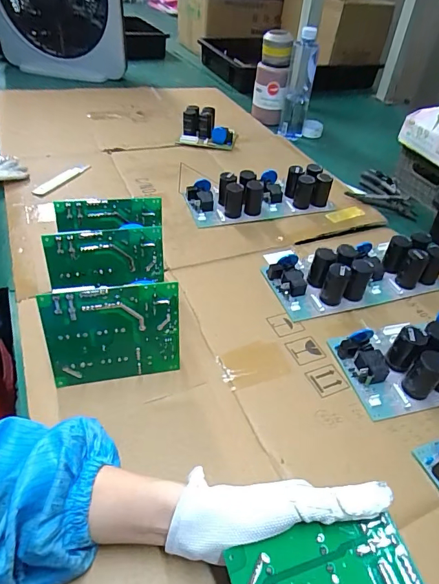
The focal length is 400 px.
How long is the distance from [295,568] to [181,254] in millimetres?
436

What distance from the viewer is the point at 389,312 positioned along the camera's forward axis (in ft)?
1.806

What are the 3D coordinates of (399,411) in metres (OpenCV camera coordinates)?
(0.194, 0.129, 0.429)

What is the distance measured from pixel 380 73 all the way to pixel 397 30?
0.133 meters

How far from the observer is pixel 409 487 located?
373 millimetres

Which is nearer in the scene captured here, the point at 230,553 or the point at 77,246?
the point at 230,553

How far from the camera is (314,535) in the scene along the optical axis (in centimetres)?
26.2

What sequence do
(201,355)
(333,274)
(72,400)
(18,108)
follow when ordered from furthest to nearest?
1. (18,108)
2. (333,274)
3. (201,355)
4. (72,400)

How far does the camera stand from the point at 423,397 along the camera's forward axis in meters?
0.438

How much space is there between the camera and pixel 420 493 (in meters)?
0.370

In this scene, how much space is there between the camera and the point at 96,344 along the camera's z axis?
0.407m

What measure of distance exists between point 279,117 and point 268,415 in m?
0.898

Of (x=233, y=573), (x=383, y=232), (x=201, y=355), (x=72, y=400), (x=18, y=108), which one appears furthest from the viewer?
(x=18, y=108)

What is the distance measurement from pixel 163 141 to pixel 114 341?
2.098ft

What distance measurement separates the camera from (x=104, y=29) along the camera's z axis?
1242mm

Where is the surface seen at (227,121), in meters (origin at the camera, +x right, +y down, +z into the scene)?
(0.022, -0.474, 1.115)

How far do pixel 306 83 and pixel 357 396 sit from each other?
89.7cm

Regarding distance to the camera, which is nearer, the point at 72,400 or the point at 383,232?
the point at 72,400

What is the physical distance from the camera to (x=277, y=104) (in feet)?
3.445

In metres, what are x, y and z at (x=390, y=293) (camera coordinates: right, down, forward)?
(0.245, 0.002, 0.572)

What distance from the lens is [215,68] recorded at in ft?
4.784

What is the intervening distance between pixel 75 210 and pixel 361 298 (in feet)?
1.284

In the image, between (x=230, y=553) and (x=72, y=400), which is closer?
(x=230, y=553)
